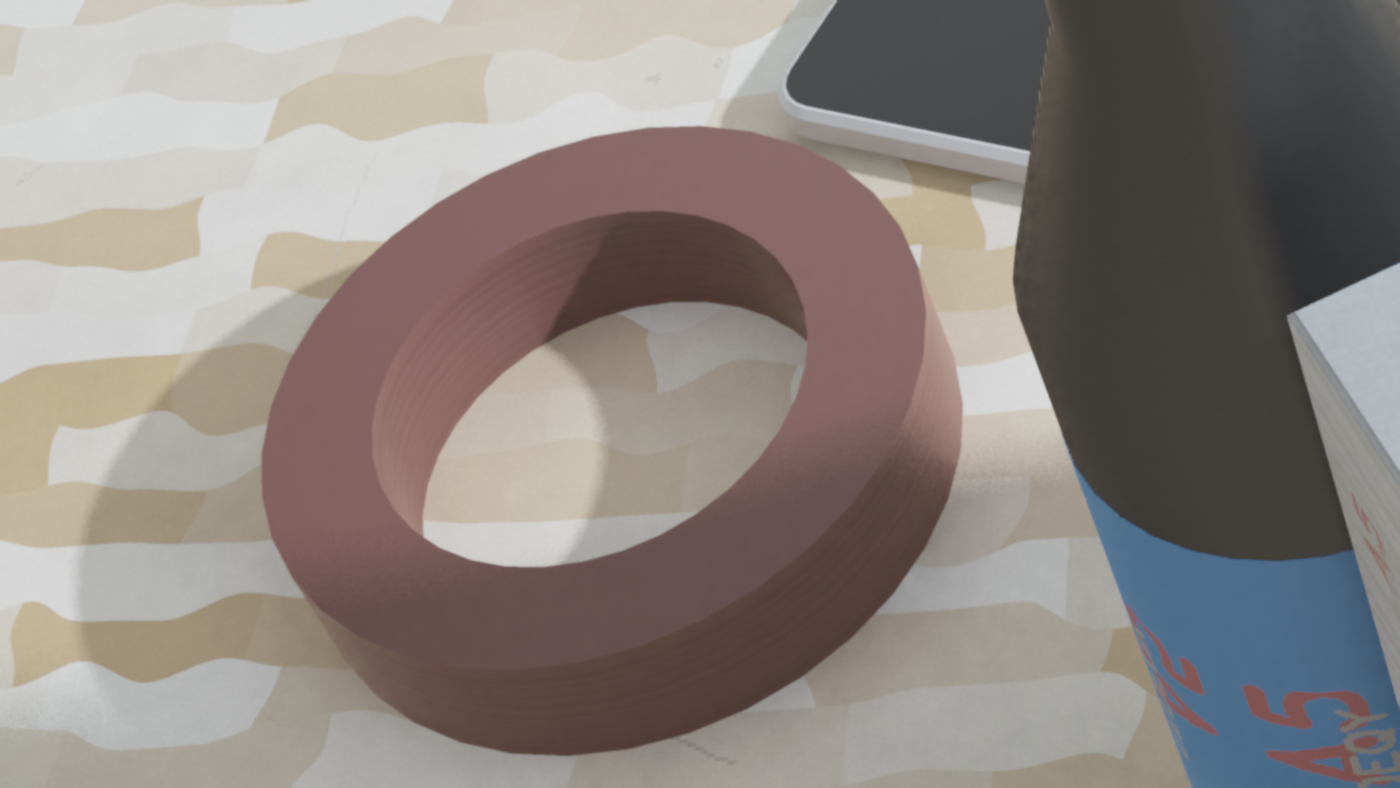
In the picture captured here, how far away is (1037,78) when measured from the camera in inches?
24.91

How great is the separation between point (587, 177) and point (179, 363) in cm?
9.1

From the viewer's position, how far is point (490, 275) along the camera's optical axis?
62.5 cm

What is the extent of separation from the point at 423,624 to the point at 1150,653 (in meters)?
0.156

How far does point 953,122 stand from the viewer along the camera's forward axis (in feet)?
2.074

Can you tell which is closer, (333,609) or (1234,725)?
(1234,725)

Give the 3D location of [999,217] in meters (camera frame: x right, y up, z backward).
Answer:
(0.052, 0.031, -0.626)

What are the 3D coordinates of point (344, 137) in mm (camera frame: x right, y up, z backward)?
(-68, 49, -693)

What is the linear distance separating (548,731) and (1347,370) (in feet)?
0.762

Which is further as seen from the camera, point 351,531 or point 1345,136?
point 351,531

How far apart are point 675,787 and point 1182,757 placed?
11.4 cm

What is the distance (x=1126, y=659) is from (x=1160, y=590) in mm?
126

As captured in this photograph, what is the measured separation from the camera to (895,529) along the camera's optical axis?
574mm

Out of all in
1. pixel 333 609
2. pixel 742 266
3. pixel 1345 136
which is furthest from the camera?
pixel 742 266

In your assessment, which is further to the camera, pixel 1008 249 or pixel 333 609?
pixel 1008 249

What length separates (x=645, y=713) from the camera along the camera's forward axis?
22.39 inches

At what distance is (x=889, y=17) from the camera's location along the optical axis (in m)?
0.655

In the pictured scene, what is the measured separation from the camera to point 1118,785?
0.542m

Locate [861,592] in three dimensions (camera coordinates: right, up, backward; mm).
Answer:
(26, -31, -573)

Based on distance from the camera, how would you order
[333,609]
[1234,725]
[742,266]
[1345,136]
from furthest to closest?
[742,266]
[333,609]
[1234,725]
[1345,136]

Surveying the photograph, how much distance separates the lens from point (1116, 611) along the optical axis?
0.563 meters

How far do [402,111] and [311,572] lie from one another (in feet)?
0.439

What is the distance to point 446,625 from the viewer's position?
571 millimetres
